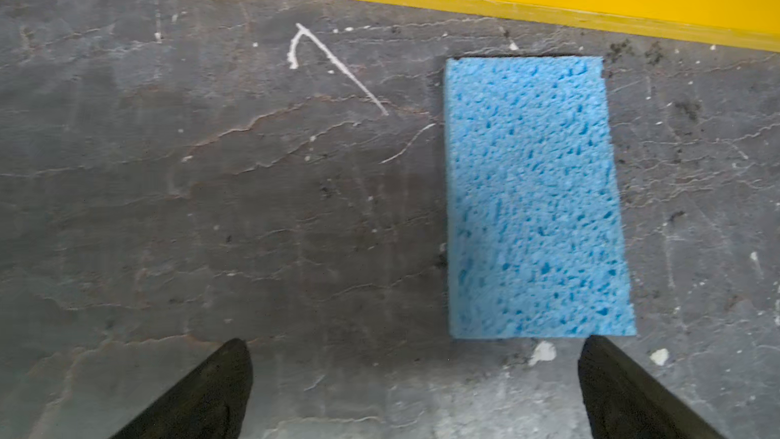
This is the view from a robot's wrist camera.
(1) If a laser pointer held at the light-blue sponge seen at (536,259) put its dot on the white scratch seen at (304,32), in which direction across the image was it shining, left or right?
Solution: left
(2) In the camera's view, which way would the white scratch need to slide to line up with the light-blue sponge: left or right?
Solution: right
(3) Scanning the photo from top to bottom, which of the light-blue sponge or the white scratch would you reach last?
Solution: the light-blue sponge
